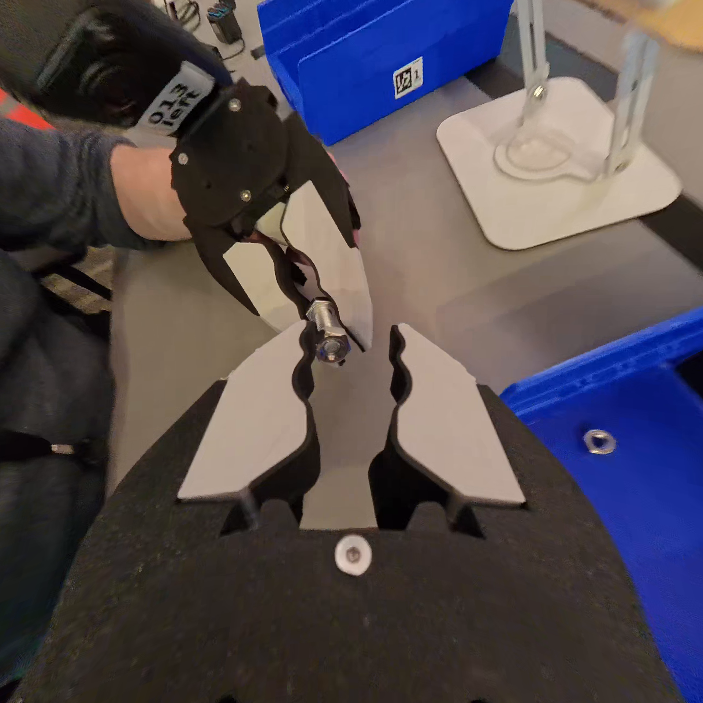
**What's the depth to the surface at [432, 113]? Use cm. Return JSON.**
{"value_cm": 39.4}

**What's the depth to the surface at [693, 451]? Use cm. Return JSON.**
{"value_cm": 19.4}

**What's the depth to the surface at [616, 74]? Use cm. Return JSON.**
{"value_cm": 34.0}

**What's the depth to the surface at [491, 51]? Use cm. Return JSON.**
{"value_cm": 39.2}

